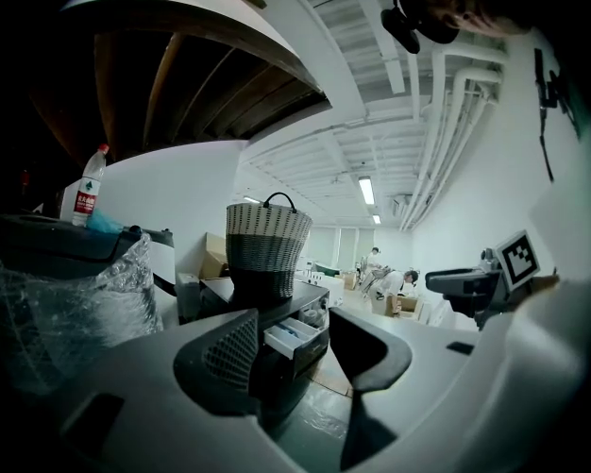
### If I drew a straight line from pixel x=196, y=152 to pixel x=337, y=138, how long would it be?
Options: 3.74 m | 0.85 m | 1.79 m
1.79 m

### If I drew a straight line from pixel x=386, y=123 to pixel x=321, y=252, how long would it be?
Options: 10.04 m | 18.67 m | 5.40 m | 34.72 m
5.40 m

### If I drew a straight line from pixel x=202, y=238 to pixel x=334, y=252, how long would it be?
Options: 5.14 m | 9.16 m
5.14 m

